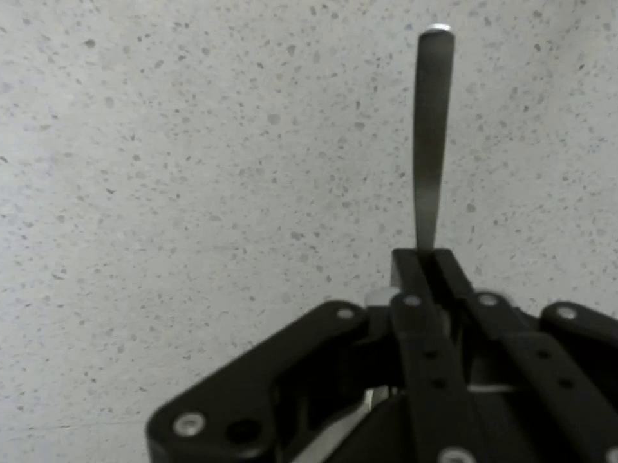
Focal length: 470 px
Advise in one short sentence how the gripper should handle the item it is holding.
Keep a firm grip on the flat metal strip so it doesn't slip or twist.
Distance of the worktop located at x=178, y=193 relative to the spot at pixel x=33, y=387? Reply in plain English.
Best guess: 13.7 centimeters.
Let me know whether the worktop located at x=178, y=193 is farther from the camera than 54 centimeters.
Nope.
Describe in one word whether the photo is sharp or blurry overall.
Blurry
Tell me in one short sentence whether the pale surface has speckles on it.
Yes, the pale surface is covered in small grey speckles.
